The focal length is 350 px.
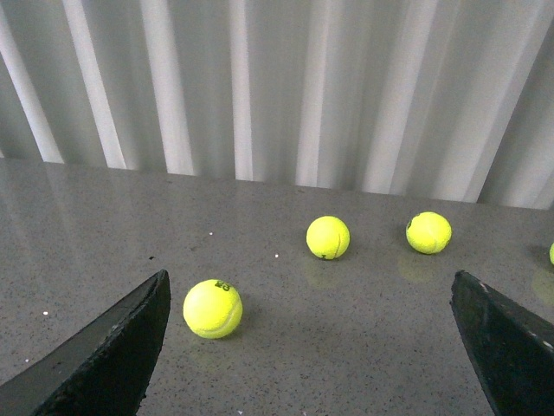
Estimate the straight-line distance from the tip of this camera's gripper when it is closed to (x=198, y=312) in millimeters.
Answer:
308

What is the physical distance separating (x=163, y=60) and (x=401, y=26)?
430 millimetres

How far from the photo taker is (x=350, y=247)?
0.576 m

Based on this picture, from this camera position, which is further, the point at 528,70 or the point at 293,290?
the point at 528,70

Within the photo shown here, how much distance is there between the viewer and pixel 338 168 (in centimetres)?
73.5

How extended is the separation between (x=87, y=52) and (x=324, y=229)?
545mm

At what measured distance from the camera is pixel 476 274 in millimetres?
536

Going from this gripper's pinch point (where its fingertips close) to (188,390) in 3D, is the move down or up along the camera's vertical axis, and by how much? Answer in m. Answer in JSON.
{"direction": "down", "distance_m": 0.160}

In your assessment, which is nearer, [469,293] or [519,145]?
[469,293]

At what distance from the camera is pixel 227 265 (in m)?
0.519

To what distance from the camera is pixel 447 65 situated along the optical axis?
2.023 feet

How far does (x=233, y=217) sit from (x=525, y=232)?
1.820 feet

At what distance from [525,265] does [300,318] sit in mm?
399

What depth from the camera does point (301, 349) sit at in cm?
40.1

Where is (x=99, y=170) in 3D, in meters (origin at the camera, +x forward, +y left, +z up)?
(0.773, 0.400, 0.096)

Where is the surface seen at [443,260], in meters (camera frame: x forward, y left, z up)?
(0.561, -0.273, -0.077)

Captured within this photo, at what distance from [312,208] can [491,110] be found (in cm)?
37.3

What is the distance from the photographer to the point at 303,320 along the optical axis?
0.438 m

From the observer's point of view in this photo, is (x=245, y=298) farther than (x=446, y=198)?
No

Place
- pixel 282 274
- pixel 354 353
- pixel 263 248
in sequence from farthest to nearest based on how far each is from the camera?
pixel 263 248
pixel 282 274
pixel 354 353

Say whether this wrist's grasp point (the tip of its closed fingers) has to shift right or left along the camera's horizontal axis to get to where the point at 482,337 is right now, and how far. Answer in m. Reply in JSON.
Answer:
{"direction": "right", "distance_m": 0.043}

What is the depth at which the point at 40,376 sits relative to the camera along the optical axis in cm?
6.1

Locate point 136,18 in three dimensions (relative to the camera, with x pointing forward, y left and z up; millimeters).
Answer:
(625, 256, 355)

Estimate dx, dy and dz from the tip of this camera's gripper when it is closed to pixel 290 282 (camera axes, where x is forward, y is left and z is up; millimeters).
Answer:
(396, -11, -78)

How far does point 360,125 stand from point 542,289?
41.1 cm

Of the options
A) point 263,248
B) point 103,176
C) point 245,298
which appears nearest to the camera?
point 245,298

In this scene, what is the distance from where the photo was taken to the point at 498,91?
2.002 ft
